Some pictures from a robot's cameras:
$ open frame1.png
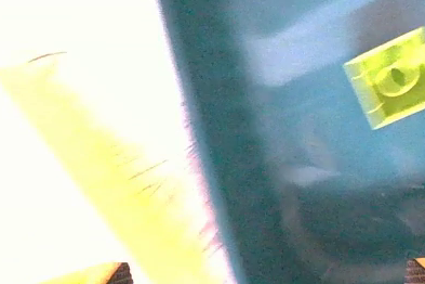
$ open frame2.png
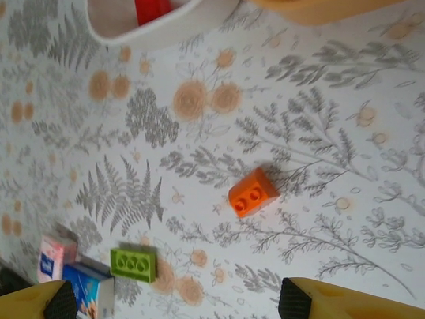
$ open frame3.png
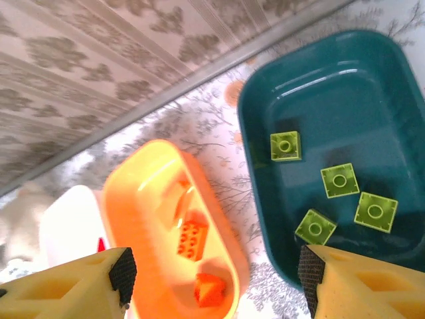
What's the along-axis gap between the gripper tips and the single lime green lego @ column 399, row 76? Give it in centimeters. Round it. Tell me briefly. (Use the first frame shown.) I'd say 12 cm.
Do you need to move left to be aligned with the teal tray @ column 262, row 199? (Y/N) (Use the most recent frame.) N
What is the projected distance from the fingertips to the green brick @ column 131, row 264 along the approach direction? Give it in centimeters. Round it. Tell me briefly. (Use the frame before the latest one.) Around 21 cm forward.
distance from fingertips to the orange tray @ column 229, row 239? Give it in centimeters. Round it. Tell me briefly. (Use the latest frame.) I'd put it at 23 cm.
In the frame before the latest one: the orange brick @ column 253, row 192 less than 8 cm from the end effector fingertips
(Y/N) N
